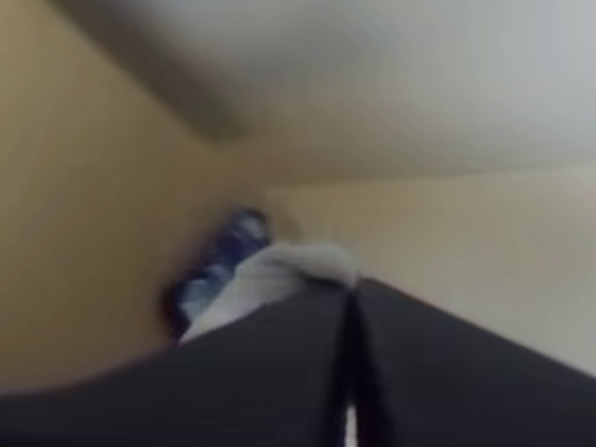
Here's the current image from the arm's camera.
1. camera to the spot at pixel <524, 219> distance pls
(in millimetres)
1521
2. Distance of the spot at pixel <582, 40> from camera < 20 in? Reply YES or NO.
NO
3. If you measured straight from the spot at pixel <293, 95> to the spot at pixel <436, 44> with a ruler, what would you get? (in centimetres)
25.8
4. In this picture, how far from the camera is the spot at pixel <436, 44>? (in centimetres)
91.7
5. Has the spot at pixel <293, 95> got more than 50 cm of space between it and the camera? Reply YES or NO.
YES
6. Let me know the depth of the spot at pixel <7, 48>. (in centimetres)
54.0
